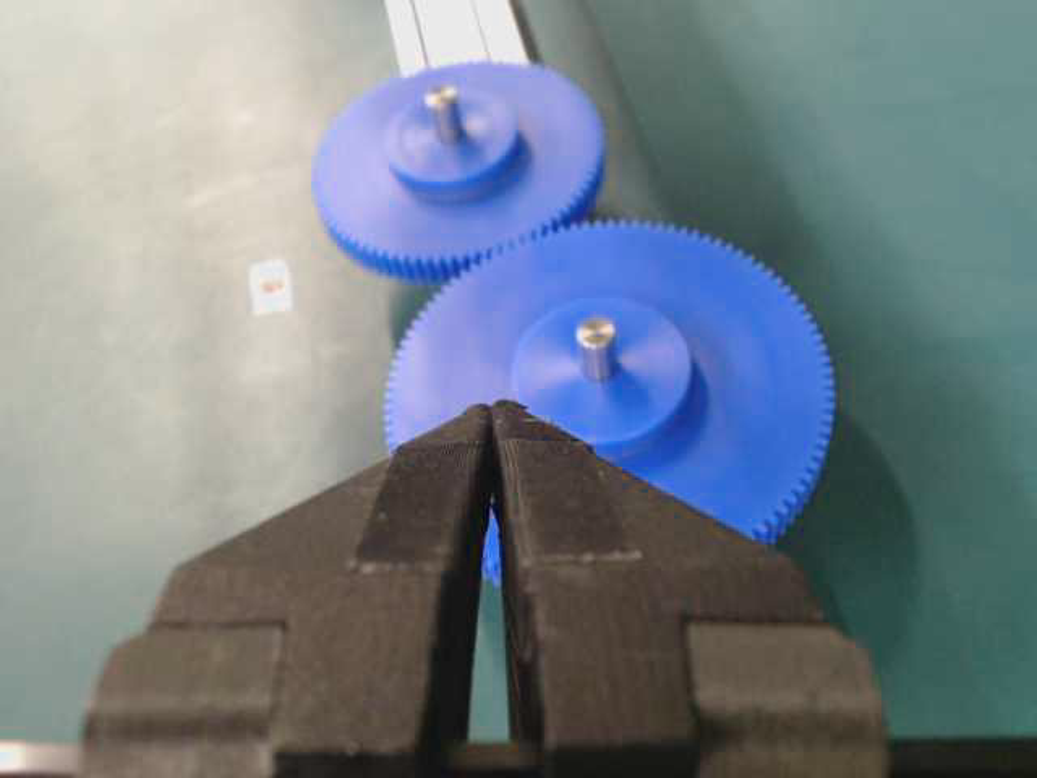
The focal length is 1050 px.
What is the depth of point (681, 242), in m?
0.367
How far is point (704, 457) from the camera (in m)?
0.323
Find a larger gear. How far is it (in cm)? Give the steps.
Location: (729, 407)
Edges: (421, 311), (834, 411)
Size in pixels = sqrt((834 - 421)^2 + (411 - 311)^2) = 425 px
Real size: about 14.1 cm
Depth = focal length * real size / size in pixels = 1050 * 14.1 / 425 = 34.8 cm
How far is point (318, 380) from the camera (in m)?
0.421
